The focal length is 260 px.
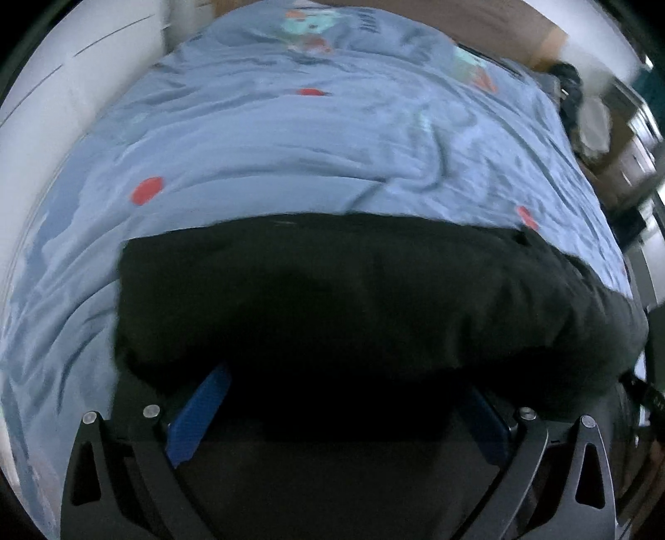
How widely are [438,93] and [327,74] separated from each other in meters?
0.251

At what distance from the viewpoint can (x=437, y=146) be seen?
32.8cm

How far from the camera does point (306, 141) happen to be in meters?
0.283

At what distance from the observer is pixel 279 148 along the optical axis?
0.272 meters

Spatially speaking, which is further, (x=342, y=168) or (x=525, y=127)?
(x=525, y=127)

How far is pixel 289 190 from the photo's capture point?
248mm

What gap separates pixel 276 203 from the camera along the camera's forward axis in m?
0.238

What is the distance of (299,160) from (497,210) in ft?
0.884

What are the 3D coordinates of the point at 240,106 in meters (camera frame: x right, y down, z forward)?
(-0.150, -0.276, 0.309)

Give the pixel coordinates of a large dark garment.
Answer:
(374,299)

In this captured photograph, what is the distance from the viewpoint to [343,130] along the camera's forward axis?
0.304 metres

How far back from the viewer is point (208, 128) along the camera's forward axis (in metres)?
0.281

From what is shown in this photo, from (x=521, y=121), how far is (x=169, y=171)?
0.850m

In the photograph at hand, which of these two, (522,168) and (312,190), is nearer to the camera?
(312,190)

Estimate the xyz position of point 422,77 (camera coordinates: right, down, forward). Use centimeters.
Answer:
(21.0, -50.6, 45.5)

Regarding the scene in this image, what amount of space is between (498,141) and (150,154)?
0.610 meters

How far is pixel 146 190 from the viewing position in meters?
0.228

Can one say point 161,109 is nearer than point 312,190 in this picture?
No
